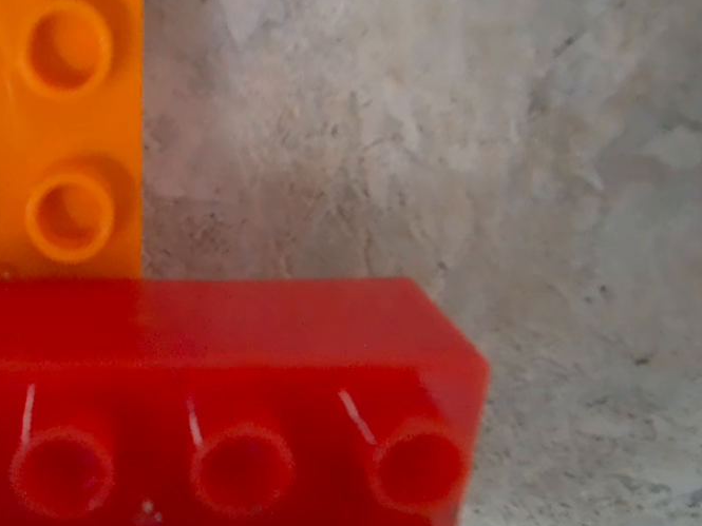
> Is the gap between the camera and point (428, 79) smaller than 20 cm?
yes
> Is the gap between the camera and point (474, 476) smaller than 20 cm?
yes
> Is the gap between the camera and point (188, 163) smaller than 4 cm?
no
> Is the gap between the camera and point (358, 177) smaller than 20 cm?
yes
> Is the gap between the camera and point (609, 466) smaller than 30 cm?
yes
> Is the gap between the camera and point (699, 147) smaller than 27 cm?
yes
